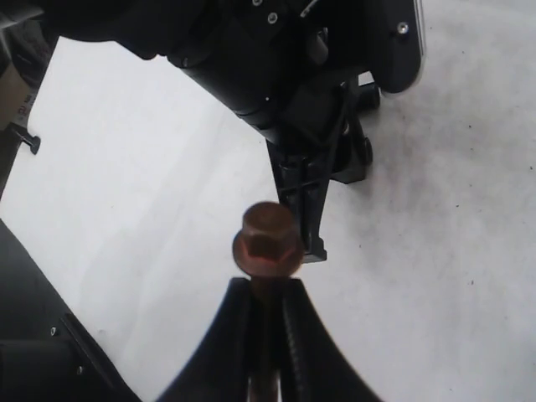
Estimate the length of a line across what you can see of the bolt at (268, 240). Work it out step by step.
Actual size: about 1.8 cm
Edge pixels: (267, 278), (270, 202)
Apparent size = sqrt((270 - 267)^2 + (278 - 202)^2) = 76 px
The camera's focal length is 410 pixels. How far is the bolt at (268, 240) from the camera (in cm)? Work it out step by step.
Distance from the camera = focal length * actual size / apparent size = 410 * 1.8 / 76 = 9.7 cm
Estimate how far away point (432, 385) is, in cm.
27.0
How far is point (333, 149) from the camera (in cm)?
26.9
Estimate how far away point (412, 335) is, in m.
0.283
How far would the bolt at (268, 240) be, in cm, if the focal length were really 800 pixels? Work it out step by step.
Distance from the camera = focal length * actual size / apparent size = 800 * 1.8 / 76 = 18.9 cm
